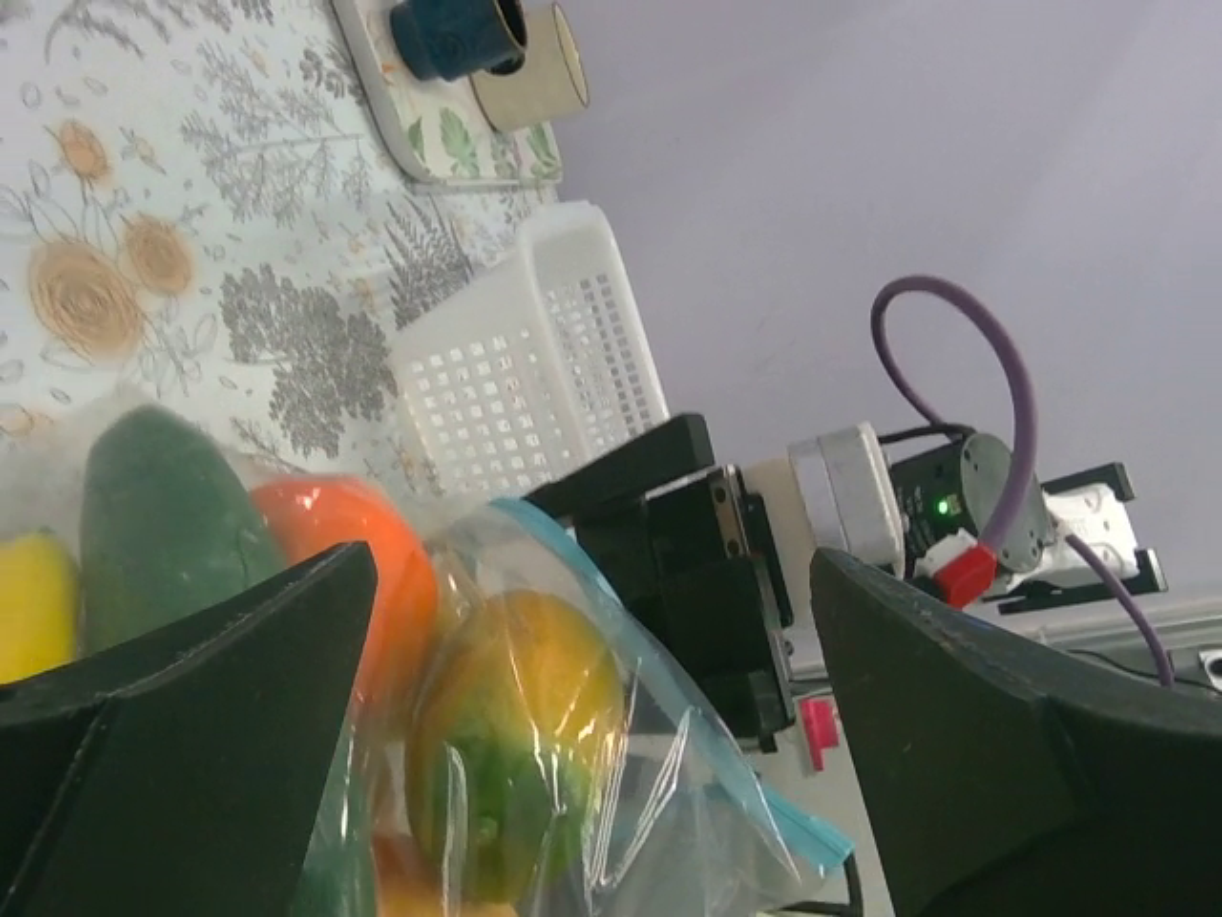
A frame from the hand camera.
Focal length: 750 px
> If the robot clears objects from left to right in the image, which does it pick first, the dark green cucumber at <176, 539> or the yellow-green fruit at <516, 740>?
The dark green cucumber
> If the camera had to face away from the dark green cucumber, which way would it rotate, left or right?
Right
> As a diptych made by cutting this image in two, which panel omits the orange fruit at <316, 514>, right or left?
Right
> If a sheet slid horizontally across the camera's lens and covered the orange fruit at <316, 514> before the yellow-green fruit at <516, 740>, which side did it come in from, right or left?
Left
